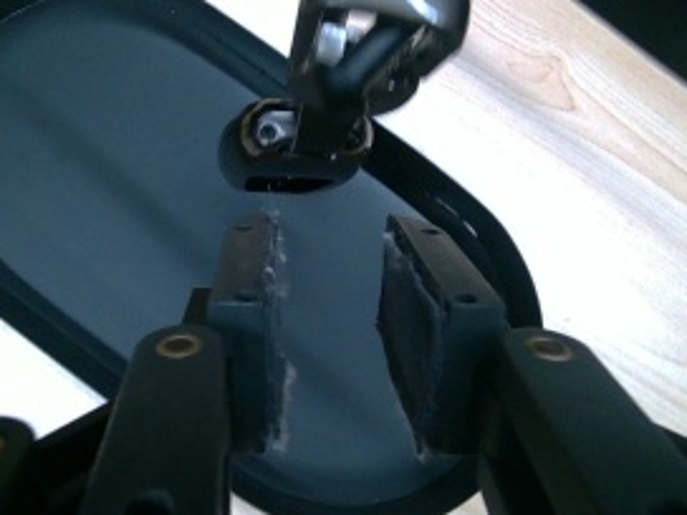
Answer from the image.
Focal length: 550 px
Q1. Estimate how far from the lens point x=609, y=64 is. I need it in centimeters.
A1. 28.1 centimeters

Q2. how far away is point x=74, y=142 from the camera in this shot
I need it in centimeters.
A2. 23.8 centimeters

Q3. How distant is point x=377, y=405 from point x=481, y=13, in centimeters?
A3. 19.4 centimeters

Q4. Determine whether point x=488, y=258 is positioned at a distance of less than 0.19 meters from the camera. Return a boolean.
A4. false

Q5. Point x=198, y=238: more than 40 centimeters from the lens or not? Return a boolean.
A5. false

